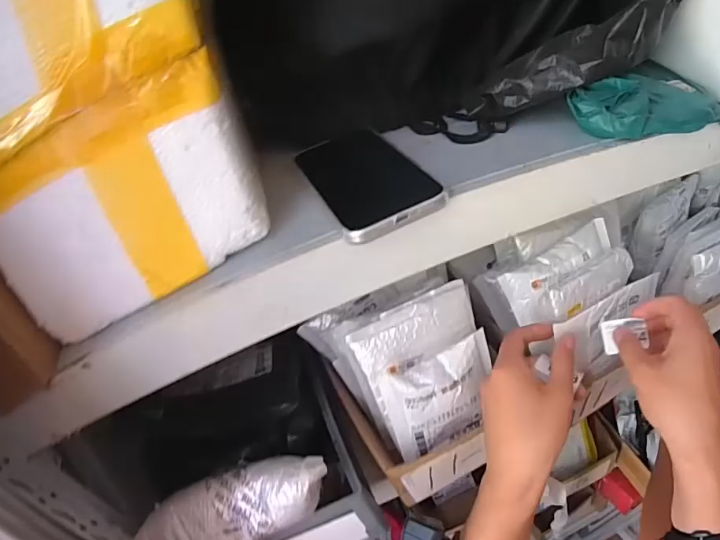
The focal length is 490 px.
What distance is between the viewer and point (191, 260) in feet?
1.01

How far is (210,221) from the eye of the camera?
30.2cm

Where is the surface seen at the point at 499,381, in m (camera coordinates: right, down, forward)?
(0.106, 0.086, 0.352)

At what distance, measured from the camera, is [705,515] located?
0.744 feet

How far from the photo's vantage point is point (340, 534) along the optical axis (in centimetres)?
39.6

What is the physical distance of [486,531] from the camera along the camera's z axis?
1.007 feet

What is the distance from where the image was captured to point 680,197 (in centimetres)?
46.7

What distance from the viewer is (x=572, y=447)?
635 mm

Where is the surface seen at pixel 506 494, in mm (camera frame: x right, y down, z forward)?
(101, 163, 312)

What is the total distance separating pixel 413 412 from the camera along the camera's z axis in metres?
0.40

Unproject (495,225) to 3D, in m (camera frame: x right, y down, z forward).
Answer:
(0.094, -0.032, 0.329)

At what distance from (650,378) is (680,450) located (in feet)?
0.19

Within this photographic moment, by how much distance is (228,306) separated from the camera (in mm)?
313
